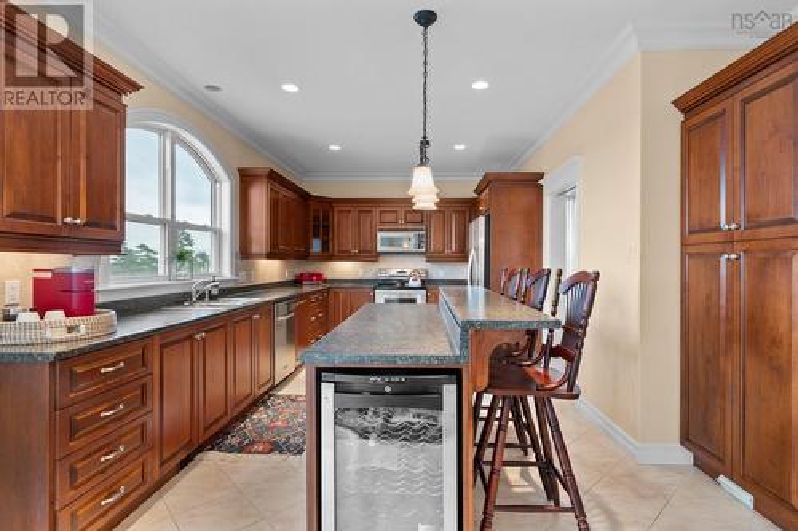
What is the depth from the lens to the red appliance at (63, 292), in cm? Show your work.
Opposite edges: (32, 292), (95, 292)
Actual size across the line of sight ≈ 29.5 cm
Size in pixels = 95 - 32 = 63 px
Focal length ≈ 420 px
Depth = focal length · actual size / size in pixels = 420 · 29.5 / 63 = 196.7 cm
